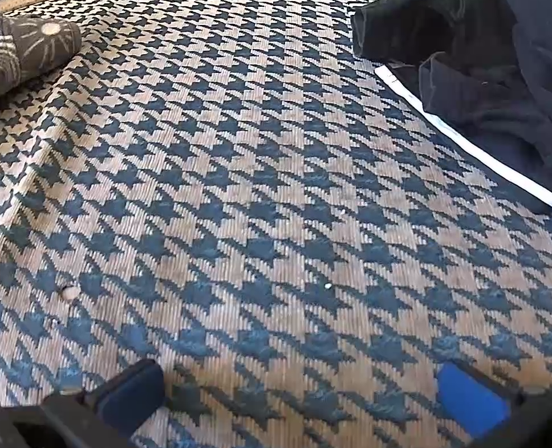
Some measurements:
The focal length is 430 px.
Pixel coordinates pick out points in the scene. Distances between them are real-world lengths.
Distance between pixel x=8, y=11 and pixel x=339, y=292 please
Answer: 21.9 in
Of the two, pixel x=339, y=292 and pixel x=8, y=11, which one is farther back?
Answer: pixel x=8, y=11
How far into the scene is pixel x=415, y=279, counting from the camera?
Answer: 6.6 in
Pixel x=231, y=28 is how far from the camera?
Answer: 12.6 in
